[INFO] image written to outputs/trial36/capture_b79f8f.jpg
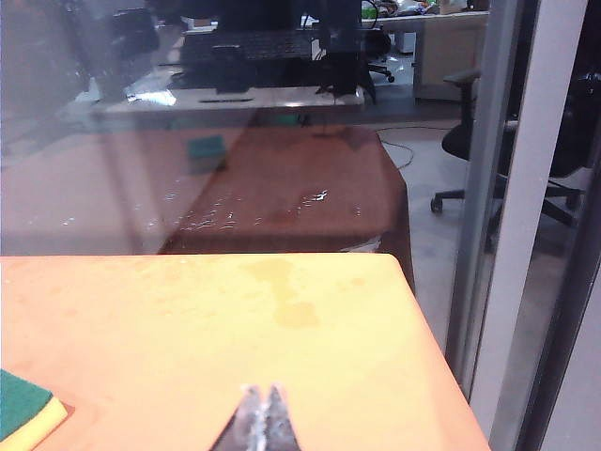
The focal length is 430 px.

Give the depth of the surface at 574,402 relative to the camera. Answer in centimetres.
I'd estimate 58.2 centimetres.

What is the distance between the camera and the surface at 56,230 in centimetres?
The surface at 56,230 sits about 61.9 centimetres away.

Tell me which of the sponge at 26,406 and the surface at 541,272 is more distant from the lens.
The surface at 541,272, I'd say.

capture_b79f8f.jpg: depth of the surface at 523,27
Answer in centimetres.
Its depth is about 44.8 centimetres.

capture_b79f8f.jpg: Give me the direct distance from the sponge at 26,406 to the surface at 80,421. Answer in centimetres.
Around 3.9 centimetres.

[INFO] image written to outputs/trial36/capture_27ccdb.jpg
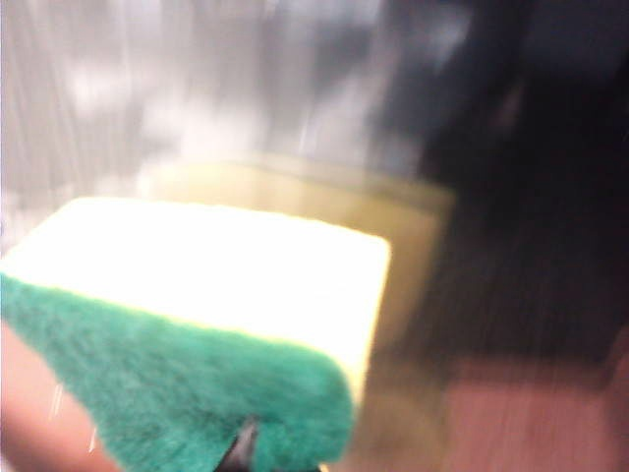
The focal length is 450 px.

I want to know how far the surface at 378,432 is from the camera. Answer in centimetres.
Looks like 41.2 centimetres.

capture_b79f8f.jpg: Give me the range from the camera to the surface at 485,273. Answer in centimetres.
I'd say 58.8 centimetres.

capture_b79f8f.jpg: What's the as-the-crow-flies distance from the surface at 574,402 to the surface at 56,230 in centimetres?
Just about 76.2 centimetres.

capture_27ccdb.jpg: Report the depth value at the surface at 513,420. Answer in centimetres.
It's 43.9 centimetres away.

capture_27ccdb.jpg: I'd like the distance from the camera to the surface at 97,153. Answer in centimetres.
53.5 centimetres or so.

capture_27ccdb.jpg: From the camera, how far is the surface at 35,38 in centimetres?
Roughly 48.6 centimetres.

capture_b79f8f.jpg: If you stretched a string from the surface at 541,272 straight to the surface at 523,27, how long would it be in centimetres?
Approximately 28.9 centimetres.

